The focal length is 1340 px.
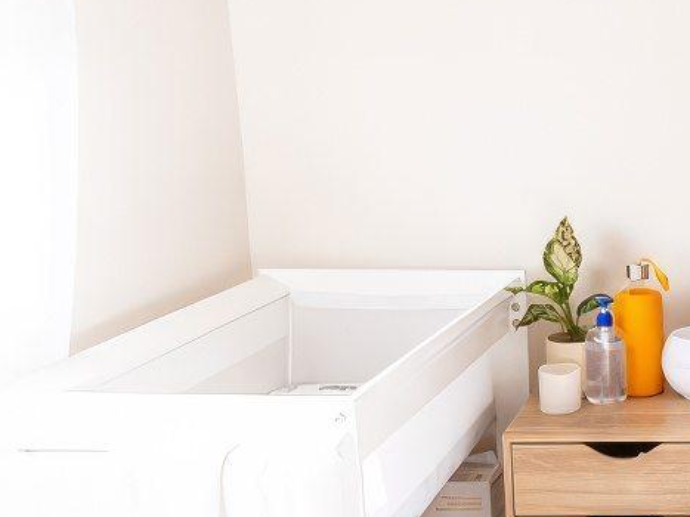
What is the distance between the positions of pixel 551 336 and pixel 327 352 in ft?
1.47

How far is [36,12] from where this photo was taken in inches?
79.2

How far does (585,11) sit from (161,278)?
98cm

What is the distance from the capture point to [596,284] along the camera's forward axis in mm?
2755

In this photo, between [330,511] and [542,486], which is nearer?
[330,511]

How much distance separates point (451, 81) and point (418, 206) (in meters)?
0.27

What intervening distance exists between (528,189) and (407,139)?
0.27 m

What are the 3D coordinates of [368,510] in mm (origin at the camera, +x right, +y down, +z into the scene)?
(33, 345, 1844)

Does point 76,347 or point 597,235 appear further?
point 597,235

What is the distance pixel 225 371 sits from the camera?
2.37 m

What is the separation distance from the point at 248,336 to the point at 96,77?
1.72 feet

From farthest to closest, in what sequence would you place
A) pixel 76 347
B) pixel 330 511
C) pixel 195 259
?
pixel 195 259 > pixel 76 347 > pixel 330 511

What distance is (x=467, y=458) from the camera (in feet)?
8.59

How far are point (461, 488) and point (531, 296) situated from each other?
1.51 feet

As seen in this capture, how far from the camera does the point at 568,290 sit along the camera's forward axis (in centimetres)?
263

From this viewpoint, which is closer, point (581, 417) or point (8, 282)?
point (8, 282)

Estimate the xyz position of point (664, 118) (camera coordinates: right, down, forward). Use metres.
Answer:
(0.64, -0.28, 2.66)

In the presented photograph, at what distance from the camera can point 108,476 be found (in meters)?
1.74

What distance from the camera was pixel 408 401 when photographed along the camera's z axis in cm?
204

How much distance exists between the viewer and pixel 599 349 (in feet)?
8.18

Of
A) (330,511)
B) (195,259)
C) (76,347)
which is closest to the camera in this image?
(330,511)

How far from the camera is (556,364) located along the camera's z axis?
8.57 feet

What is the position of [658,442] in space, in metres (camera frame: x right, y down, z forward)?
(0.55, 0.33, 2.32)
